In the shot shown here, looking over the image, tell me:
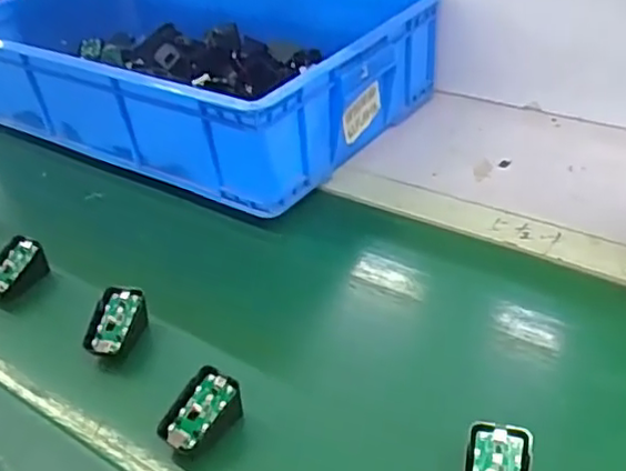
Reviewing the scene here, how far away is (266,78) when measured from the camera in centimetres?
101.1

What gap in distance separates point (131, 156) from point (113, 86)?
0.10 meters

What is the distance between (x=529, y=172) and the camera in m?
0.81

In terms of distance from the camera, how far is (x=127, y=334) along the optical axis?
2.152 ft

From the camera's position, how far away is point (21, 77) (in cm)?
94.2

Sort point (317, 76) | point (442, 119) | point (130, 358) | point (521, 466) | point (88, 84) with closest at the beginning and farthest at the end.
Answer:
point (521, 466)
point (130, 358)
point (317, 76)
point (88, 84)
point (442, 119)

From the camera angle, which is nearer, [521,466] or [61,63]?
[521,466]

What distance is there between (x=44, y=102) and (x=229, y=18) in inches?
13.76

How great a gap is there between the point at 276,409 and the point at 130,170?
15.90 inches

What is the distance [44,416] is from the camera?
0.59 metres

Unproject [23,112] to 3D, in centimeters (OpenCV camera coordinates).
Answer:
(-42.2, -17.8, 101.9)

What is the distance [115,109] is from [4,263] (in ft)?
0.75

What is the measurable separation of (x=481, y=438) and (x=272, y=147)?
0.38m

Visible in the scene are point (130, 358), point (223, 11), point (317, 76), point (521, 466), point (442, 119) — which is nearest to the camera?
point (521, 466)

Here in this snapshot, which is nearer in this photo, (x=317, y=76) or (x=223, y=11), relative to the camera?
(x=317, y=76)

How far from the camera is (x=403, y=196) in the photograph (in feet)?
2.63

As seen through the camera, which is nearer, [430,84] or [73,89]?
[73,89]

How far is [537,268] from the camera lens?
2.265 ft

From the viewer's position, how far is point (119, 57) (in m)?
1.17

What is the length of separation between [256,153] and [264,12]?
486 millimetres

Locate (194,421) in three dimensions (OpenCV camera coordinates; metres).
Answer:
(-0.094, 0.148, 0.551)

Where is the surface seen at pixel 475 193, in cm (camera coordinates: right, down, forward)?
(18.5, -4.7, 79.3)

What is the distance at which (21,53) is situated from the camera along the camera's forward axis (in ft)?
3.04
